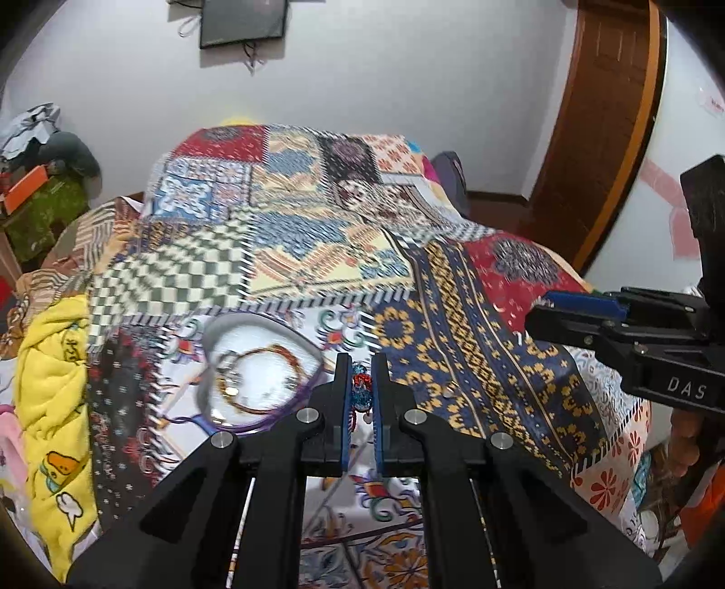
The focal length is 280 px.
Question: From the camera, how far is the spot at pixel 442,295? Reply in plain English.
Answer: The distance from the camera to the spot at pixel 442,295 is 0.293 m.

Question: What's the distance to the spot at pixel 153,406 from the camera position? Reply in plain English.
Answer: Looking through the camera, the spot at pixel 153,406 is about 0.165 m away.

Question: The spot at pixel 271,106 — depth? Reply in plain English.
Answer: Measured from the camera, the spot at pixel 271,106 is 1.081 m away.

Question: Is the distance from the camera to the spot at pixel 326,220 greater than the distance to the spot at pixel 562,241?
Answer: no

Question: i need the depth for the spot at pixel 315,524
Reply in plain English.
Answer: The spot at pixel 315,524 appears at a camera distance of 0.125 m.

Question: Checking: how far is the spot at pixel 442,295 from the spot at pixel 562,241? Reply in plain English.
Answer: distance from the spot at pixel 442,295 to the spot at pixel 562,241 is roughly 1.882 m

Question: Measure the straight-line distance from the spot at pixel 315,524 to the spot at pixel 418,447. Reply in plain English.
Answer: The distance separating the spot at pixel 315,524 and the spot at pixel 418,447 is roughly 0.124 m.

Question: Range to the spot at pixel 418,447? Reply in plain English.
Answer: The spot at pixel 418,447 appears at a camera distance of 0.068 m.

